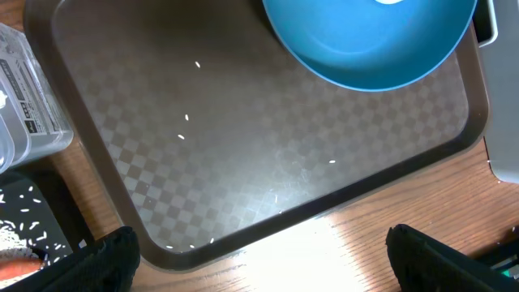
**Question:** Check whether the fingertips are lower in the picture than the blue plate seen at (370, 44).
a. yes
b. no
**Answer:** a

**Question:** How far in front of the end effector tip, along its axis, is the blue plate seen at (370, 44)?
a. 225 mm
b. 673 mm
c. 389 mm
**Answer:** a

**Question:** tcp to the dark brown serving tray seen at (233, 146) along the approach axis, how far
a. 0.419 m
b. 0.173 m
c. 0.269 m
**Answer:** b

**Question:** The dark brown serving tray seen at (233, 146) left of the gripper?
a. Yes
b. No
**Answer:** a

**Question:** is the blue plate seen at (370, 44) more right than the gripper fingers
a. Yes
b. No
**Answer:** a

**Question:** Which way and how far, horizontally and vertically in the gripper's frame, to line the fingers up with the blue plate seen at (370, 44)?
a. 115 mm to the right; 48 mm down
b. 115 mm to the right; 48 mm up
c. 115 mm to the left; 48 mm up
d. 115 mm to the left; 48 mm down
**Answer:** b

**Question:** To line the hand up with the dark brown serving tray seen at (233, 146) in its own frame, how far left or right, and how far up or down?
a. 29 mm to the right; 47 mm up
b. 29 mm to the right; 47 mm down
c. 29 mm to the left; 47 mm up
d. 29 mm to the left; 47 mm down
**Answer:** d

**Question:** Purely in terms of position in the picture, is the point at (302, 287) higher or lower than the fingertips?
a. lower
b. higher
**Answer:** a

